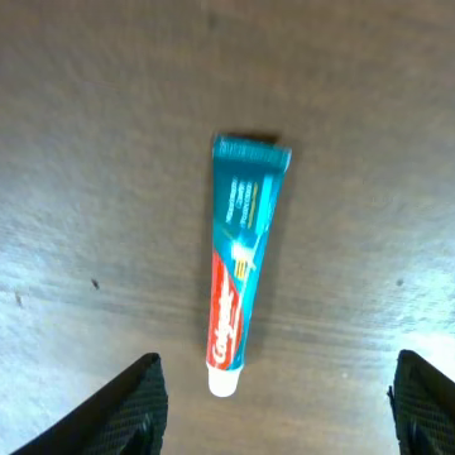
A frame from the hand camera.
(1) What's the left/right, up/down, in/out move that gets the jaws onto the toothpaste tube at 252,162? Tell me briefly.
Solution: 0.5 inches to the left, 0.7 inches up and 4.1 inches forward from the fingertips.
